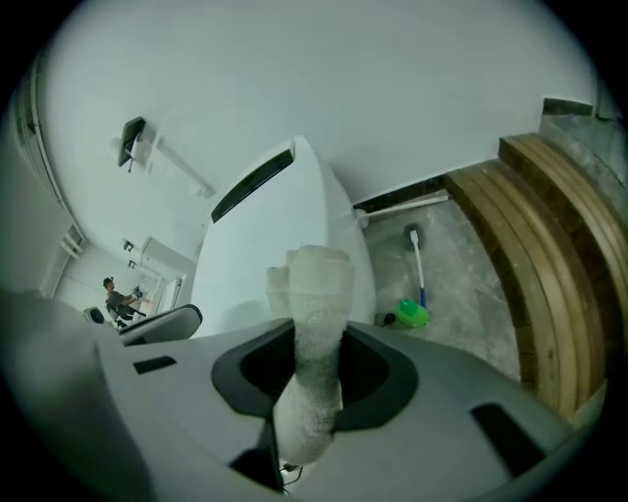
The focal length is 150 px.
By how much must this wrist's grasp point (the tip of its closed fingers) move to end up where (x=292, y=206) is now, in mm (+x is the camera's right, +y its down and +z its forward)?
(-25, -113, 98)

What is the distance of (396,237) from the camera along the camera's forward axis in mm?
588

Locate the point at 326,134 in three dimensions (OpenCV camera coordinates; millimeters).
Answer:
(39, -403, 447)

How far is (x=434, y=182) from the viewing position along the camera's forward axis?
0.544 m

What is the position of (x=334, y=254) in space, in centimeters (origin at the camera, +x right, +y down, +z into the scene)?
(1.2, 0.4, 9.5)

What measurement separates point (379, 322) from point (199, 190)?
95.0 centimetres

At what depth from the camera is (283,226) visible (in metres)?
0.199

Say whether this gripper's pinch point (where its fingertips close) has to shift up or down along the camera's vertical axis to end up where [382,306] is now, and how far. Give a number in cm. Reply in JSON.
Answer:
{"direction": "down", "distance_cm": 15.7}

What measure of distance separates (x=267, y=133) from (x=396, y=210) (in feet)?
2.057

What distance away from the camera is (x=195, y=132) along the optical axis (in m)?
0.401

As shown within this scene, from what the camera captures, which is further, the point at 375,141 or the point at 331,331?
the point at 375,141

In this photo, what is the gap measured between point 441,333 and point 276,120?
2.915 ft

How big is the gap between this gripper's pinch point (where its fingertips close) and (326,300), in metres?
0.034

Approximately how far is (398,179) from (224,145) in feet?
2.443

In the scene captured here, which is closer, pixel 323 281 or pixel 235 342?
pixel 235 342

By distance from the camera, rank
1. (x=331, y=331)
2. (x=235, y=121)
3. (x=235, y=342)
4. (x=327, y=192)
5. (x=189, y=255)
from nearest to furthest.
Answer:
(x=235, y=342), (x=331, y=331), (x=327, y=192), (x=235, y=121), (x=189, y=255)

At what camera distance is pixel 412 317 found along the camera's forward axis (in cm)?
27.3

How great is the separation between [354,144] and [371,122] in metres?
0.100

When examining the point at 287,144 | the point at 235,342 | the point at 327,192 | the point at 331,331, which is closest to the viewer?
the point at 235,342

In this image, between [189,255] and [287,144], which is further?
[189,255]

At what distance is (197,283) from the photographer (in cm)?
30.3

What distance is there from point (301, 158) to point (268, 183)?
81 millimetres

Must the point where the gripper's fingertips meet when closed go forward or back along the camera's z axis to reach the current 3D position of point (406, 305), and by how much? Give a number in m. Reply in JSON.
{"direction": "forward", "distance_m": 0.169}

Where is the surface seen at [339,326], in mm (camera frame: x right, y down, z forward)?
(15, 48, 84)

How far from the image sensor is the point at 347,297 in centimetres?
9.0

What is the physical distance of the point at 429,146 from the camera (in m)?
0.423

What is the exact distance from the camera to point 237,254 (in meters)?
0.239
